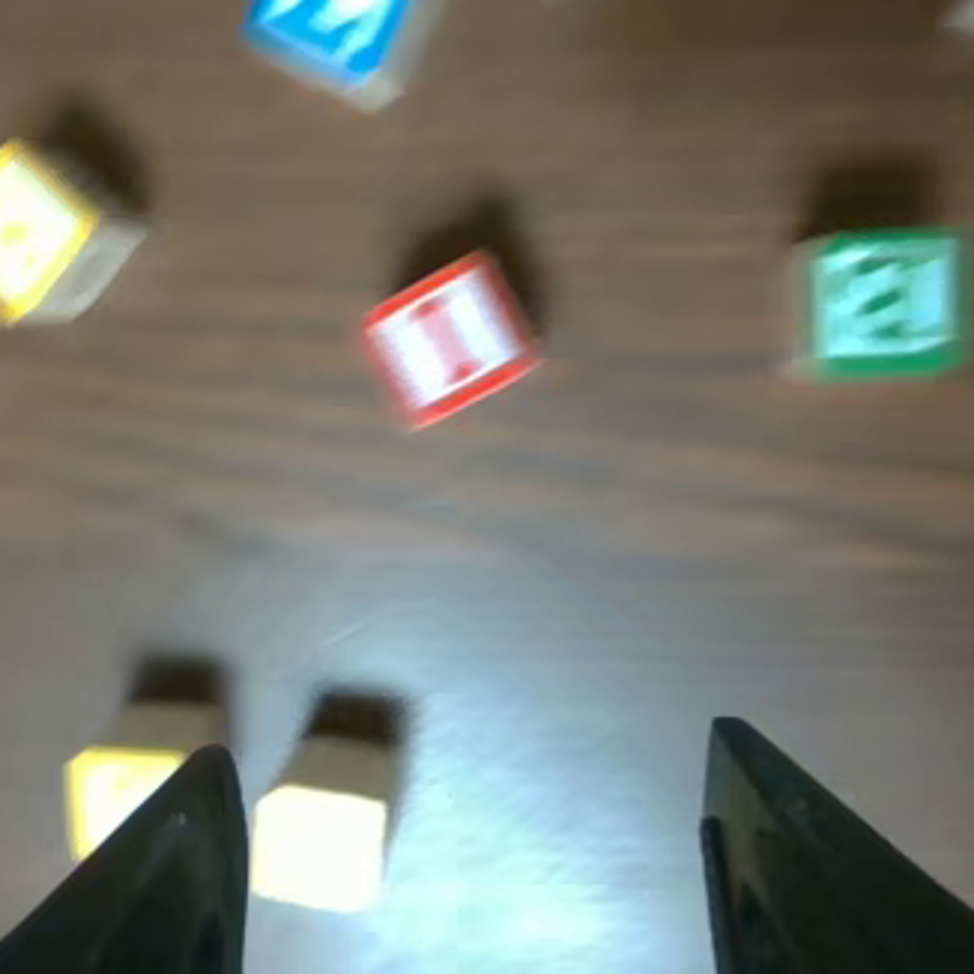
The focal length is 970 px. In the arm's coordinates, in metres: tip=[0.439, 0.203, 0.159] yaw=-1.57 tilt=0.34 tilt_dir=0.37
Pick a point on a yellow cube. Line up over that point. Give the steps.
Yellow cube: pixel (34, 240)
Spot straight below the gripper: (527, 523)
Offset right in the image ≈ -0.116 m
Offset up in the image ≈ 0.070 m
Image right, in the arm's axes = (cos(yaw), sin(yaw)) = (cos(-1.57), sin(-1.57)) = (0.001, -1.000)
Image up, in the arm's axes = (-sin(yaw), cos(yaw)) = (1.000, 0.001)
Move = offset right * image right + offset up * image up = -0.116 * (0.001, -1.000) + 0.070 * (1.000, 0.001) = (0.070, 0.116) m
Target = tip + move = (0.439, 0.203) + (0.070, 0.116) = (0.509, 0.319) m
Distance to move = sqrt(0.070^2 + 0.116^2) = 0.135 m
Lined up to begin with (within 0.02 m)? 0.135 >= 0.02, so no
